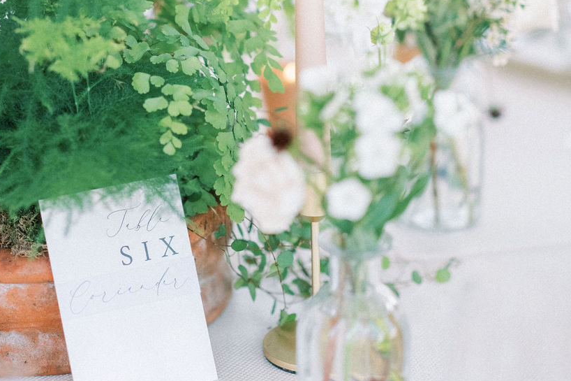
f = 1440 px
The brass candlestick holder at (280, 334) lies at roughly 979 mm from the camera.
Going straight from the lit votive candle at (281, 99) to the brass candlestick holder at (280, 334) covers 221 mm.
Of the lit votive candle at (281, 99) and the clear glass bud vase at (351, 364), the one farther from the camera is the lit votive candle.
